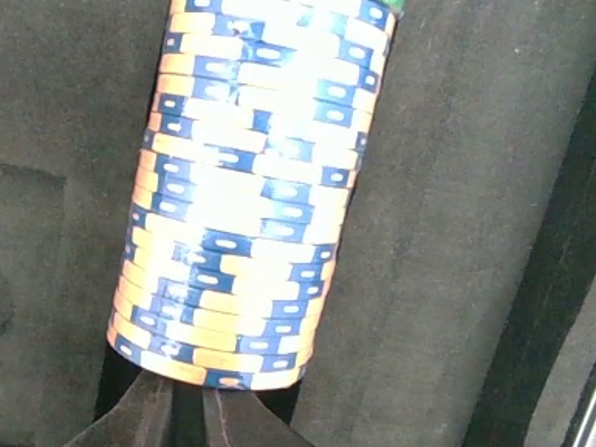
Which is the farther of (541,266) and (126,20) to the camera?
(541,266)

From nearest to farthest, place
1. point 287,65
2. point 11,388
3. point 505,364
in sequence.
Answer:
1. point 287,65
2. point 11,388
3. point 505,364

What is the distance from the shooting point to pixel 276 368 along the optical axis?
122 millimetres

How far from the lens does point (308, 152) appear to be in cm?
11.4

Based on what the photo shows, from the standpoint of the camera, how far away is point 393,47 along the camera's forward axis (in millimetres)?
127

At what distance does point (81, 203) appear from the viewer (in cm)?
12.4

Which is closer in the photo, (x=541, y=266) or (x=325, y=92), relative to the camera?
(x=325, y=92)

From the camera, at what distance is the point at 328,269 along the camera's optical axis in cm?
12.7

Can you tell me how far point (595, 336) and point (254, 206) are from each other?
8.2cm

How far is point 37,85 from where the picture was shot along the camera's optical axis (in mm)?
119

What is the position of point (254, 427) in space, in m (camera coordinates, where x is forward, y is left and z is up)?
(0.097, 0.006, -0.030)

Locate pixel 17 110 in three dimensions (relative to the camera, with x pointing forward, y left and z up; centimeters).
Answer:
(11.9, 5.1, 2.1)

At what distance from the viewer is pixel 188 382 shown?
0.117m

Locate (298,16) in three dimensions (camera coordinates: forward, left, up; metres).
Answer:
(0.108, 0.000, 0.032)

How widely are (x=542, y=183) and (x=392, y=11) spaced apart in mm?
65

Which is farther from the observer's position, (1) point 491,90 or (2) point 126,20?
(1) point 491,90

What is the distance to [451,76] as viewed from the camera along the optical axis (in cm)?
15.4

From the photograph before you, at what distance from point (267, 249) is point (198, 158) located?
0.063 feet

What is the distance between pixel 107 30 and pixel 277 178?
41 millimetres

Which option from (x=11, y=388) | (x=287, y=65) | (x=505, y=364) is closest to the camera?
(x=287, y=65)

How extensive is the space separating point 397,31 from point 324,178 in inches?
1.22

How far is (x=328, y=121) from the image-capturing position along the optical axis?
4.53 inches
